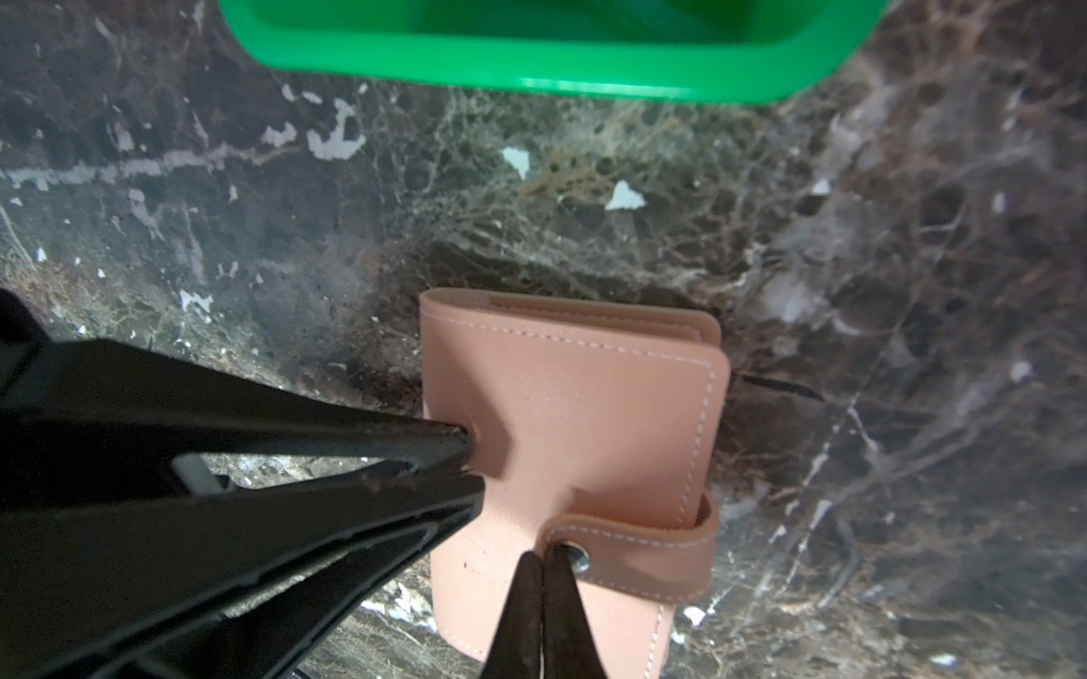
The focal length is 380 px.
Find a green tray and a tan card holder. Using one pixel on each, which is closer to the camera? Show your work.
Green tray: pixel (685, 50), depth: about 4.5 cm
Tan card holder: pixel (583, 390), depth: about 8.7 cm
Comparison: 4.5 < 8.7
Closer to the camera: green tray
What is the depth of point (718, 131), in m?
0.079
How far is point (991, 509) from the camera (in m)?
0.081
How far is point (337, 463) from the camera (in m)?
0.149
